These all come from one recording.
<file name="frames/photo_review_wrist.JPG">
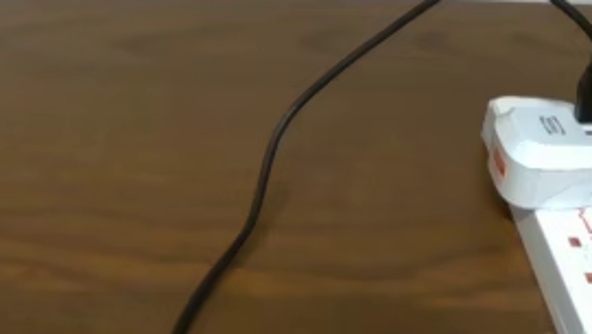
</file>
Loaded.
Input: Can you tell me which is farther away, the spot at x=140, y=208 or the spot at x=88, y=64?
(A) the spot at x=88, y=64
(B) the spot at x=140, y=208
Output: A
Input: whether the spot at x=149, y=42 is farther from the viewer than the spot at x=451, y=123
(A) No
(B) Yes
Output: B
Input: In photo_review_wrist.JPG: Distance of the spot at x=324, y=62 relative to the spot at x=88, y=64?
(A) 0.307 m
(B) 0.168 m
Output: B
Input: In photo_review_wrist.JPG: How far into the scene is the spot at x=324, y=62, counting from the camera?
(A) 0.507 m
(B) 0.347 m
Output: A
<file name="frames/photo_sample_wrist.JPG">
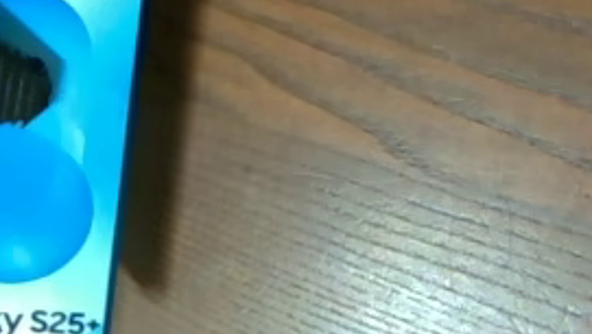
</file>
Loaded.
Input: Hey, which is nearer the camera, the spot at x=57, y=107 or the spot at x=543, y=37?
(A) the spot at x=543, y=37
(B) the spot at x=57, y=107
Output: A
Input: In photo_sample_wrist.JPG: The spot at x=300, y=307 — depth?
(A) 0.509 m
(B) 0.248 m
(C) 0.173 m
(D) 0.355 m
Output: B
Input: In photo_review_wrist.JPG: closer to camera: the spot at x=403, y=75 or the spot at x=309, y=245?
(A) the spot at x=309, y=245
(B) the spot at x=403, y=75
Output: A
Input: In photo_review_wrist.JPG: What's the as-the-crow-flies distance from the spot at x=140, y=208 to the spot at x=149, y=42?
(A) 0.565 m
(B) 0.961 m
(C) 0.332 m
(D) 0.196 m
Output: D
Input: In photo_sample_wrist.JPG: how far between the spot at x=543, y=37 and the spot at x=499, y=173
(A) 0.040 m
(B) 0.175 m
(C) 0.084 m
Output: A
